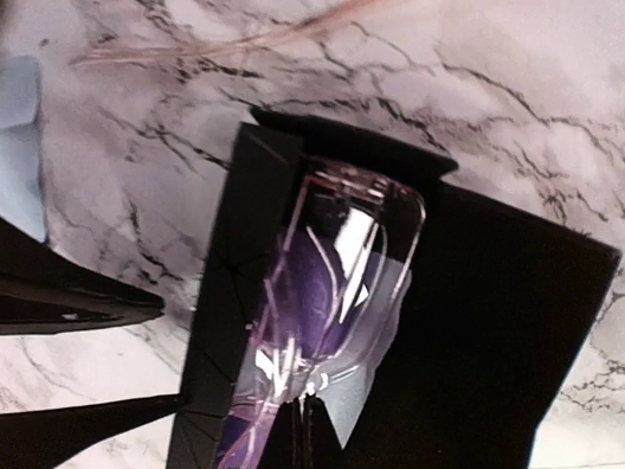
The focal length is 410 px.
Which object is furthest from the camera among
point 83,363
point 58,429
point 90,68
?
point 83,363

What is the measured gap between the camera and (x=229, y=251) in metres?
0.10

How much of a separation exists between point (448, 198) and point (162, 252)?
91mm

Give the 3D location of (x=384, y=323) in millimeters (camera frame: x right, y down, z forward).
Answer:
(20, 25, 110)

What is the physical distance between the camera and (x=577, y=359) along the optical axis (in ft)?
0.40

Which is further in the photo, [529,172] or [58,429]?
[529,172]

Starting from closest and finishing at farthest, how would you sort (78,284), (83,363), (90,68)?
1. (78,284)
2. (90,68)
3. (83,363)

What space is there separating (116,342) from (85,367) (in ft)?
0.08

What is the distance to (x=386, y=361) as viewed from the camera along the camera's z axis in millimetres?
112

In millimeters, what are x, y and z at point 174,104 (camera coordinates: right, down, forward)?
(-43, -41, 119)

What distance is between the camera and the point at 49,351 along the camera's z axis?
0.15 meters

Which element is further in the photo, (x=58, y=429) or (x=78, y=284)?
(x=78, y=284)

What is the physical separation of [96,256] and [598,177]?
17.3 cm

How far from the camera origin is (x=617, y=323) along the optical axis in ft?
0.38

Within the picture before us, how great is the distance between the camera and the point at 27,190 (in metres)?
0.13

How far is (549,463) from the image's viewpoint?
13.1cm

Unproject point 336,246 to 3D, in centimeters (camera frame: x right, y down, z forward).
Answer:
(0.6, 0.3, 10.5)

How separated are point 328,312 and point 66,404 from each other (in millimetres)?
136

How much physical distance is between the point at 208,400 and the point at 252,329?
0.03m

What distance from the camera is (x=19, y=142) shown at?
128mm

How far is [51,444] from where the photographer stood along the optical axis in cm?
6.5

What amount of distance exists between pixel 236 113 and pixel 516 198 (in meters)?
0.09

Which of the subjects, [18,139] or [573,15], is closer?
[573,15]
